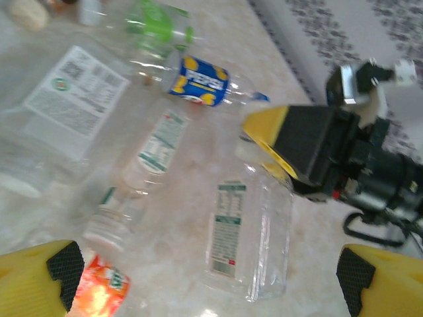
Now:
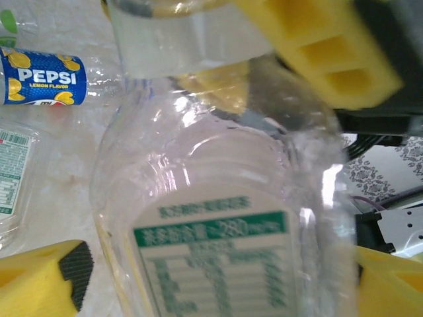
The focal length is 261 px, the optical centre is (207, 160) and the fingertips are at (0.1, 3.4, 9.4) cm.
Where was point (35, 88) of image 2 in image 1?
[192, 86]
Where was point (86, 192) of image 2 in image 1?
[199, 176]
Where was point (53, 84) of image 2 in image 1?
[205, 86]
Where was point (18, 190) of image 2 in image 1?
[172, 157]
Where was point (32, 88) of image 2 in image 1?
[191, 86]
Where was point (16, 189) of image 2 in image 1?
[171, 156]
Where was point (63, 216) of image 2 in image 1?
[181, 189]
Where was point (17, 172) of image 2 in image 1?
[173, 144]
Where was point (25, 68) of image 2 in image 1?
[191, 70]
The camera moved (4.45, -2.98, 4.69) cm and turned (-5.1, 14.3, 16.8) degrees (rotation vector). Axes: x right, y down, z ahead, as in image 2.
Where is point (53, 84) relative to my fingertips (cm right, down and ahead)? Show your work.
Match in image 1: (205, 86)
Lens distortion: small
Corrected for the turn = (205, 86) rotated by (5.1, -14.3, -16.8) degrees = (111, 70)
Shift in x = 111 - 53 = 58 px
Pixels from centre = 111 - 207 = -96 px
Depth = (focal length · move right - pixels from centre · move ahead) / shift = (261 · 4.45 - (-96) · 4.69) / 58 = (1161.45 - (-450.24)) / 58 = 1611.69 / 58 = 27.8 cm
Right of the camera ≈ -16.5 cm
Down from the camera ≈ -8.3 cm
From the fingertips = (right, down, depth) - fingertips = (-16.5, -8.3, 27.8) - (0.1, 3.4, 9.4) = (-16.6, -11.7, 18.4) cm
Between the fingers? no
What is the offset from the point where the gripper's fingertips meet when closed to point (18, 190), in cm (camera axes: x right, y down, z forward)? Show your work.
Match in image 1: (172, 157)
Lens distortion: small
Corrected for the turn = (172, 157) rotated by (5.1, -14.3, -16.8) degrees = (100, 154)
Shift in x = 100 - 18 = 82 px
Pixels from centre = 100 - 207 = -107 px
Depth = (focal length · move right - pixels from centre · move ahead) / shift = (261 · 4.45 - (-107) · 4.69) / 82 = (1161.45 - (-501.83)) / 82 = 1663.28 / 82 = 20.3 cm
Right of the camera ≈ -14.9 cm
Down from the camera ≈ 2.3 cm
From the fingertips = (right, down, depth) - fingertips = (-14.9, 2.3, 20.3) - (0.1, 3.4, 9.4) = (-15.0, -1.1, 10.9) cm
Between the fingers? no
